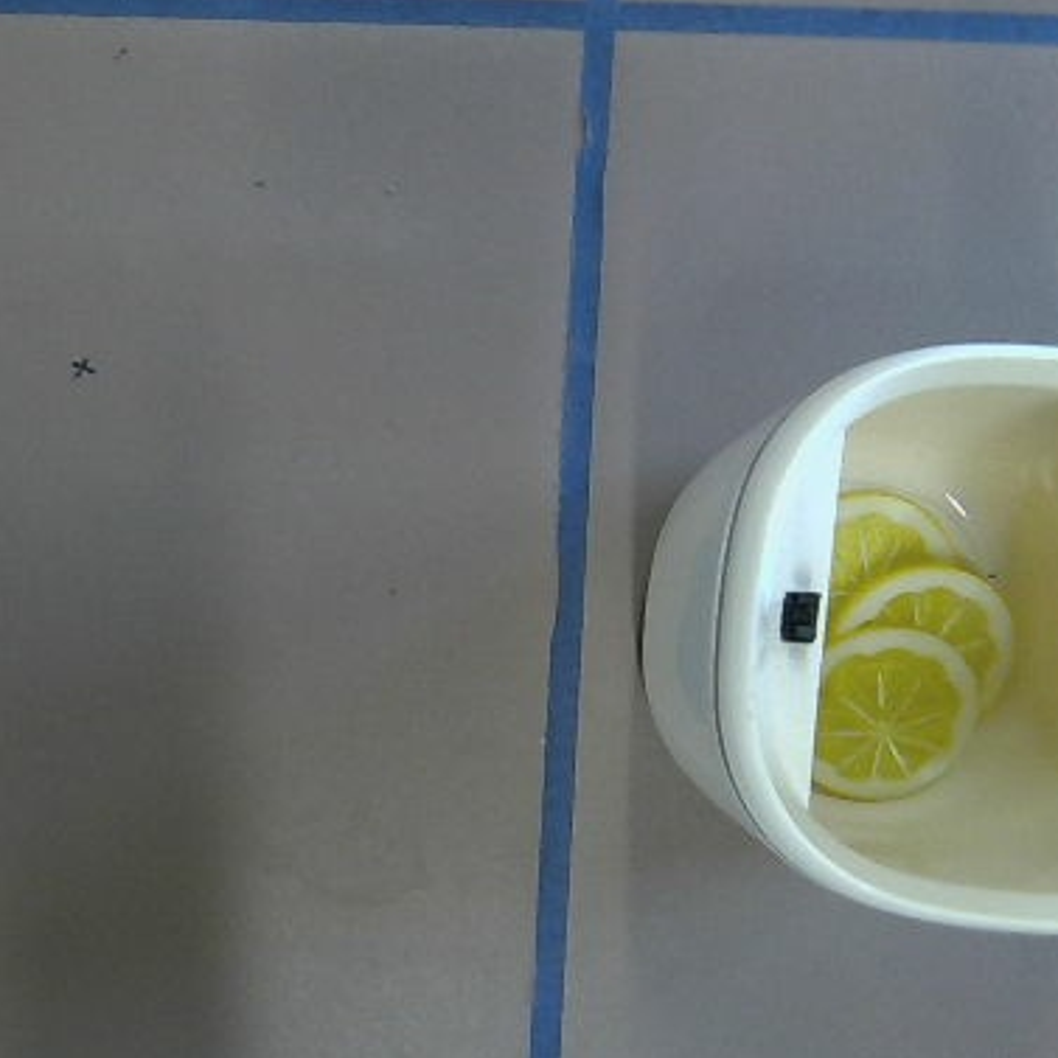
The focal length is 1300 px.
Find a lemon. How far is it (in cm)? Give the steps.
Location: (893, 697)
Endpoints: (896, 630), (896, 795)
Size in pixels = 795 - 630 = 165 px
Actual size ≈ 5.4 cm
Depth = focal length · actual size / size in pixels = 1300 · 5.4 / 165 = 42.5 cm
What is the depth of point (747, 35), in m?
0.430
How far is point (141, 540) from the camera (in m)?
0.437
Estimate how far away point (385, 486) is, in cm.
43.4
